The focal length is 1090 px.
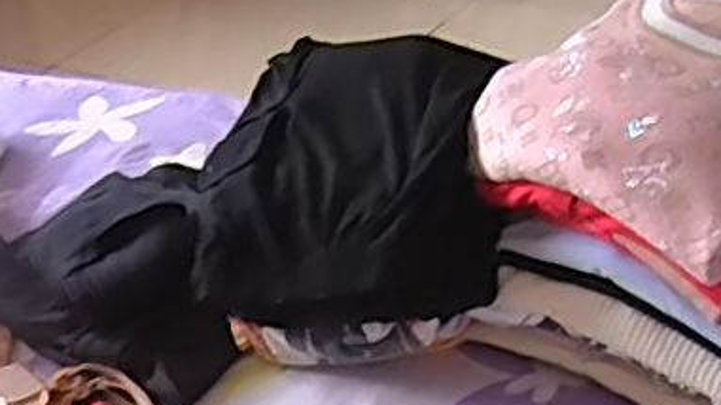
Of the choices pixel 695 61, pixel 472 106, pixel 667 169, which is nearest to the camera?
pixel 667 169

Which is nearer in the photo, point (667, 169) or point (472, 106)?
point (667, 169)

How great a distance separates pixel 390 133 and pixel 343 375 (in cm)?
18.3

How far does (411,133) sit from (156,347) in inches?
10.15

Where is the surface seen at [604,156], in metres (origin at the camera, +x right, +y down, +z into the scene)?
(0.137, -0.026, 0.612)

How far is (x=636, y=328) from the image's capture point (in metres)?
0.667

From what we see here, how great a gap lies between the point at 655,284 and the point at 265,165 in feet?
0.968

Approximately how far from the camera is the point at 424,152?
72.1cm

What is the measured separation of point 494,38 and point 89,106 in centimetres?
183.5

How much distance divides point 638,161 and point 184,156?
591 mm

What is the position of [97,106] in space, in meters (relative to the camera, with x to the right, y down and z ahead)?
(-0.294, -0.107, 1.217)

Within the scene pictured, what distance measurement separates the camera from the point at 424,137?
0.730 metres

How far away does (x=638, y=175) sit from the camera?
0.596 metres

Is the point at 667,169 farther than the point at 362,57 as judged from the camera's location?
No

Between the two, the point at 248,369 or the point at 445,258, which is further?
the point at 248,369

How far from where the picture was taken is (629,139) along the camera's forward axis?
24.14 inches

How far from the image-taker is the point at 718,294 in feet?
1.938

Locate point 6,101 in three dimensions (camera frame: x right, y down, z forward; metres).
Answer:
(-0.409, -0.117, 1.260)

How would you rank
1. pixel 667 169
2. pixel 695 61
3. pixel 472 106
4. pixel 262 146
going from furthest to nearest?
pixel 262 146, pixel 472 106, pixel 695 61, pixel 667 169

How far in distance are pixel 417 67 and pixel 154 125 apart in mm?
450

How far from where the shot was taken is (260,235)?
780mm

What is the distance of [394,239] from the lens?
27.39 inches

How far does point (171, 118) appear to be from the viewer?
116.4 cm
